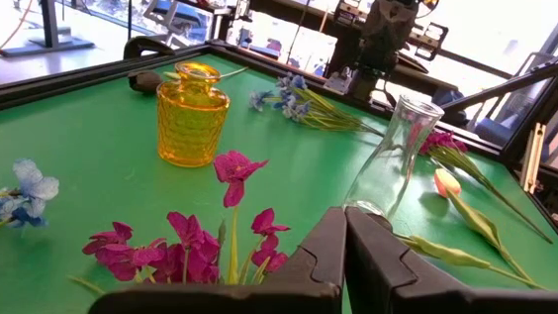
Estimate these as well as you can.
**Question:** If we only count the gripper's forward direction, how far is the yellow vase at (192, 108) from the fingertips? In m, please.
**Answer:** 0.220

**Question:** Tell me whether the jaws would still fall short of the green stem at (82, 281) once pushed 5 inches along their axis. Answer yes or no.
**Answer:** No.

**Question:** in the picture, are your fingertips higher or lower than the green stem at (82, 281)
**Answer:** Higher.

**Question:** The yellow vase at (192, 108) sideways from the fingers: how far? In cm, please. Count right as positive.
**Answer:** -12.4

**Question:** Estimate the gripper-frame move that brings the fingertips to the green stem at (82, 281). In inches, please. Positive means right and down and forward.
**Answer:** [-6.3, 3.5, 3.0]

